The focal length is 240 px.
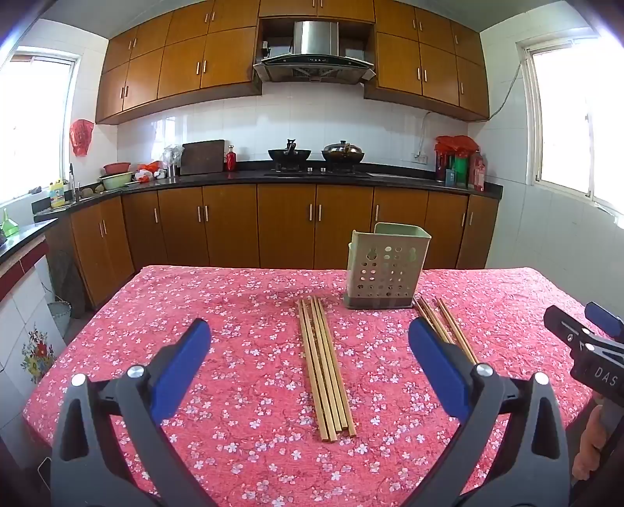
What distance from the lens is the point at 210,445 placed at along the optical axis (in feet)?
0.56

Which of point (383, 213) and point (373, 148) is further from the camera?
point (373, 148)

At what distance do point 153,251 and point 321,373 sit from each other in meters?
1.86

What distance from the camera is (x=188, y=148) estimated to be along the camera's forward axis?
1813mm

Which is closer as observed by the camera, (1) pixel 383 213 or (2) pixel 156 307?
(2) pixel 156 307

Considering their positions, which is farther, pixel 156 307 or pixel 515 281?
pixel 515 281

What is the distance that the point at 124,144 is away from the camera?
178.7cm

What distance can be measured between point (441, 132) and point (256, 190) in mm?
1846

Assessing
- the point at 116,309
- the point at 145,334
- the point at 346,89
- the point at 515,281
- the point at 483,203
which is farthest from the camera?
the point at 346,89

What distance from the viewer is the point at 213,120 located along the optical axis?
179.8 centimetres

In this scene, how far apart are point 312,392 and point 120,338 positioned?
31.7cm

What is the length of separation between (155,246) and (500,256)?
2.84 meters

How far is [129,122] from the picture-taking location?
170.1cm

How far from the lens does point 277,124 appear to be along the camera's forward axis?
1845mm

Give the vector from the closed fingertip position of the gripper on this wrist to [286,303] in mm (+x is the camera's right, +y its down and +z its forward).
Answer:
(-43, 54, 300)

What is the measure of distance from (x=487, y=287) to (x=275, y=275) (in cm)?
53.3

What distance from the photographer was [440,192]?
5.003ft

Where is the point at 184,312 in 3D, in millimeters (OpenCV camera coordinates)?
(-224, 103, 375)

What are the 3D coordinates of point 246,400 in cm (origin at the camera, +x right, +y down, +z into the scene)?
(-7.5, 16.9, 23.4)

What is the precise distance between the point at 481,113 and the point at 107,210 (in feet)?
10.45

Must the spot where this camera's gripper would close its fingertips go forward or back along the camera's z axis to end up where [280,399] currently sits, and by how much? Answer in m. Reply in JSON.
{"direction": "forward", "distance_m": 0.111}

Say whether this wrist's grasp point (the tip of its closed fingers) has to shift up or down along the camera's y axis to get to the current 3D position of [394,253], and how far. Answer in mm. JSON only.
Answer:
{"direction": "up", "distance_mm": 36}

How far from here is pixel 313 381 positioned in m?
0.27

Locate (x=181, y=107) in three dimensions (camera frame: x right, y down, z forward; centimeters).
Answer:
(-122.6, -139.8, 171.8)

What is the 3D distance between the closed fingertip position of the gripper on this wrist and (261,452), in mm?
173

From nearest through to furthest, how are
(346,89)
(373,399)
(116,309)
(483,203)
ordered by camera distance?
(373,399)
(116,309)
(483,203)
(346,89)

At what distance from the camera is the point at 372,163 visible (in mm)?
2001
